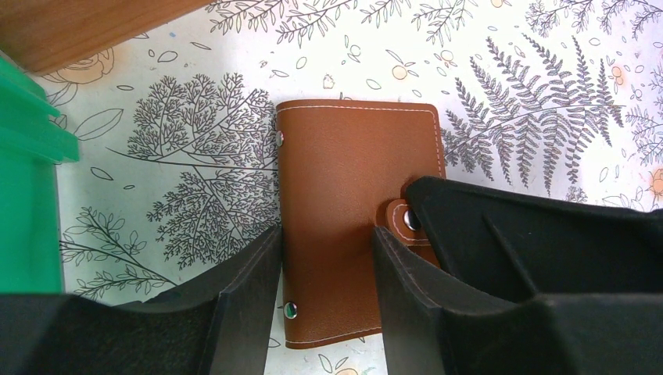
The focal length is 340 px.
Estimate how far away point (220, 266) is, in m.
0.10
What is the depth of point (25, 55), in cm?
11.8
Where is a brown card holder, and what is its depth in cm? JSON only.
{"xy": [360, 148], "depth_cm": 15.1}
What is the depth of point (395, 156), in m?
0.16
